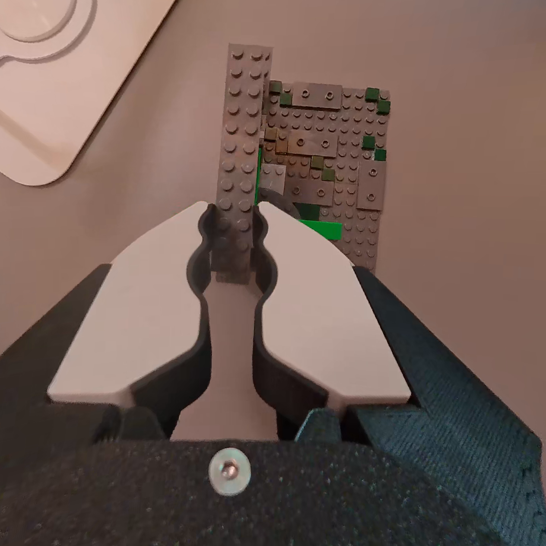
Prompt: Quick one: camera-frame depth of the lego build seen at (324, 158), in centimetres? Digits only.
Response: 23.0

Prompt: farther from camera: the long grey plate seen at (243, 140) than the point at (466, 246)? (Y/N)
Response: N

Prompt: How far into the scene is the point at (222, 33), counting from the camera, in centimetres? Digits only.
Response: 22.1

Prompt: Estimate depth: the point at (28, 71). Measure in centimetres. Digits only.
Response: 21.1

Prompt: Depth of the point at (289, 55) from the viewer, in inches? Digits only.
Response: 8.9

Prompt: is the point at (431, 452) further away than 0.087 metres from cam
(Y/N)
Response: N

